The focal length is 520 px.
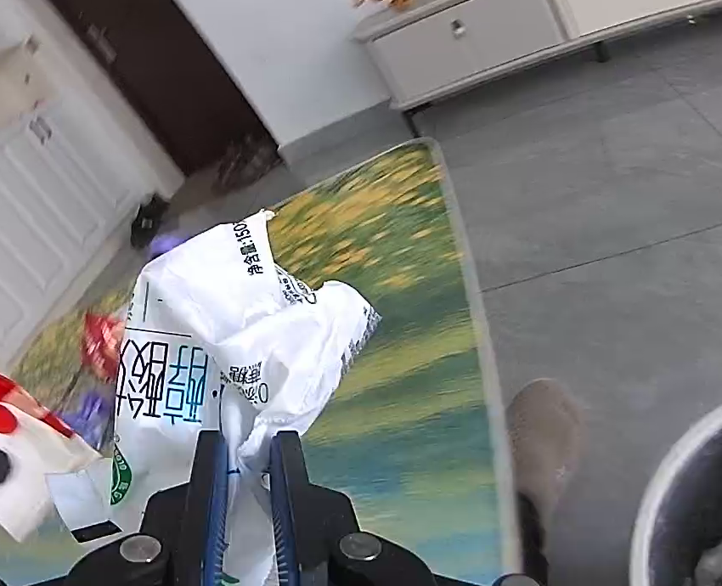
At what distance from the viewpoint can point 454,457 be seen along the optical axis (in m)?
0.206

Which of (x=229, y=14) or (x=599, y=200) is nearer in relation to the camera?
(x=599, y=200)

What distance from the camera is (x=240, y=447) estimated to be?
109 millimetres

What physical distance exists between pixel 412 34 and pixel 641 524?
1507 millimetres

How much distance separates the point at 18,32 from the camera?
221.0cm

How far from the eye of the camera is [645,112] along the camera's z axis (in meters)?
1.191

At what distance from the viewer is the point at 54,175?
2.310 meters

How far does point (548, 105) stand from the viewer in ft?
4.822

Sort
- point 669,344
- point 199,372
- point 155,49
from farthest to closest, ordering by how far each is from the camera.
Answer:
1. point 155,49
2. point 669,344
3. point 199,372

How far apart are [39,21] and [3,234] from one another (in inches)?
52.40

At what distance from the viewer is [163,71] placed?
257.3 centimetres

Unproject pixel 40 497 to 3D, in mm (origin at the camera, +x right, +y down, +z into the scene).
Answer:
(-144, 96, 194)

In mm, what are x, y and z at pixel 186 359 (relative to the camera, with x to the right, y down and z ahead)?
(-38, 15, 111)

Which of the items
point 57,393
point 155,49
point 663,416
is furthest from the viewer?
point 155,49

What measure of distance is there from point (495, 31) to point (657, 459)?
1.314m

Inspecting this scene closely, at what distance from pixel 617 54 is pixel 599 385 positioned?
4.389 ft

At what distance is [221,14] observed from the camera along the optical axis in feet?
5.889

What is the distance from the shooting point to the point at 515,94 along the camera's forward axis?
5.331ft

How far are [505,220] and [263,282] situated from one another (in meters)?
1.097

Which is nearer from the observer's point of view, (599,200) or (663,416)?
(663,416)

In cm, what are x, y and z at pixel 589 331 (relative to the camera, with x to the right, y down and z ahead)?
(38.0, 5.8, 80.0)

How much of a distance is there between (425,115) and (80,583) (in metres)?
1.936

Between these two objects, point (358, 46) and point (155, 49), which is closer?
point (358, 46)
